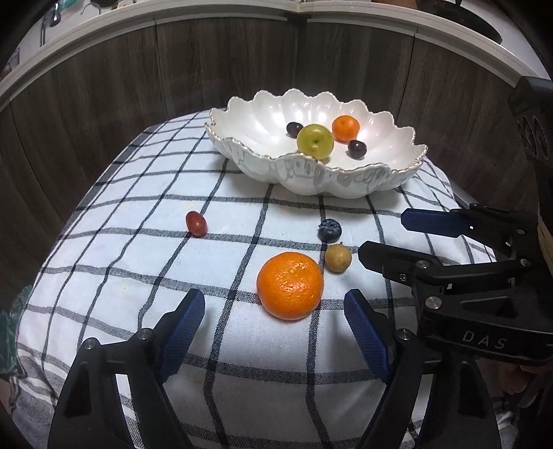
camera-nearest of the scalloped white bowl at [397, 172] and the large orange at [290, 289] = The large orange.
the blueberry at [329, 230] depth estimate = 7.1 inches.
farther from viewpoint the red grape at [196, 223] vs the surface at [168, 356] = The red grape at [196, 223].
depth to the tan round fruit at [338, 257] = 6.1 inches.
